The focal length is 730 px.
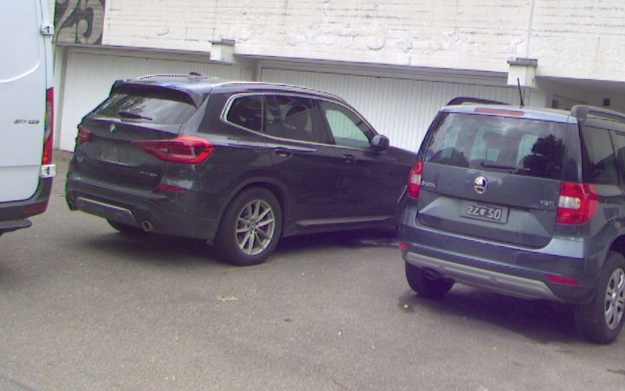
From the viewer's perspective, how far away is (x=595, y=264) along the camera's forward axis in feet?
15.8

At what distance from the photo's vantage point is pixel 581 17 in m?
8.51

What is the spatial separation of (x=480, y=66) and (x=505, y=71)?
374mm

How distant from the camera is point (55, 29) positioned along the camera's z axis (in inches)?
226

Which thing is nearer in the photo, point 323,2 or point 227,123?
point 227,123

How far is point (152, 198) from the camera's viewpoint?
6.27m

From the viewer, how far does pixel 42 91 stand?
574 cm

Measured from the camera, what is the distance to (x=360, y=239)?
8921mm

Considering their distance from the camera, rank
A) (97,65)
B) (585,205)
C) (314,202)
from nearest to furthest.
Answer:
(585,205), (314,202), (97,65)

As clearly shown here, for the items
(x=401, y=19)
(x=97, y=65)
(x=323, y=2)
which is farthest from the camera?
(x=97, y=65)

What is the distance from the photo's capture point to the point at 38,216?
5.80 meters

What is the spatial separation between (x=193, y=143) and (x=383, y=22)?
494 cm

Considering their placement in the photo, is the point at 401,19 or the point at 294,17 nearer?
the point at 401,19

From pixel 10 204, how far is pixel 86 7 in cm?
1007

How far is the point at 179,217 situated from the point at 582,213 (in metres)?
3.26

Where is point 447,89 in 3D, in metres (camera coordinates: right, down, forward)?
(1.98, -1.49, 10.42)

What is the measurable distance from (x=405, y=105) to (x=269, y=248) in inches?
183

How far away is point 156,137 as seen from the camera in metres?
6.43

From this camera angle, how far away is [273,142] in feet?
22.9

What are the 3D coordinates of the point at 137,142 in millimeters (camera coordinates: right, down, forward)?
(-1478, -448, 6548)

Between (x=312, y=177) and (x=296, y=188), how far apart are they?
0.74 ft

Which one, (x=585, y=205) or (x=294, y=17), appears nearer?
(x=585, y=205)

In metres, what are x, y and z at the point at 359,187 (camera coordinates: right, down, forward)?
(0.52, -0.08, 7.92)
